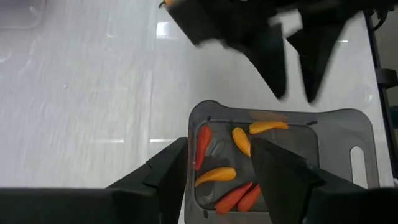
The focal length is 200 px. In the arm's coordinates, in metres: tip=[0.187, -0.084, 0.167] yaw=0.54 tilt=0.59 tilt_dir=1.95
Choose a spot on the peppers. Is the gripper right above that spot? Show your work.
Peppers: pixel (231, 174)
Where the gripper would land: (195, 157)
Error right in the image ≈ 0.046 m
Error up in the image ≈ -0.022 m
Image right, in the arm's axes = (cos(yaw), sin(yaw)) = (cos(0.54), sin(0.54)) = (0.858, 0.514)
Image up, in the arm's axes = (-sin(yaw), cos(yaw)) = (-0.514, 0.858)
Move = error right · image right + error up · image up = 0.046 · (0.858, 0.514) + (-0.022) · (-0.514, 0.858) = (0.051, 0.005) m
Target = tip + move = (0.187, -0.084) + (0.051, 0.005) = (0.238, -0.079) m
Length of the move = √(0.051² + 0.005²) = 0.051 m
Lined up (within 0.02 m)? 0.051 ≥ 0.02, so no
